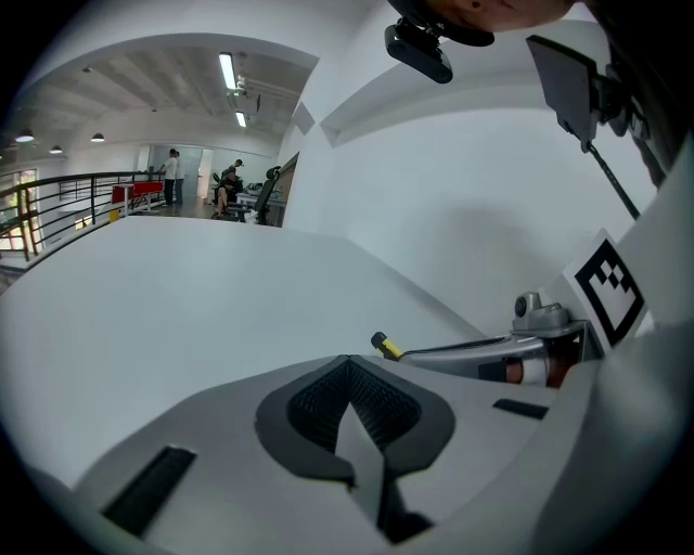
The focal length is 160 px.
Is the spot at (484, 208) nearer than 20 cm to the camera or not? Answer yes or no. No.
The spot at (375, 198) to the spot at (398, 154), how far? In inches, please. Approx. 7.6 in.
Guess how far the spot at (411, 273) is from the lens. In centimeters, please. Approx. 47.5 cm.
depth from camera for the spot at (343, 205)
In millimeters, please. Approx. 819 mm.
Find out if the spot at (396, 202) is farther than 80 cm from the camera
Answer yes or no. No.
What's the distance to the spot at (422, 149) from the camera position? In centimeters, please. Approx. 43.2 cm.
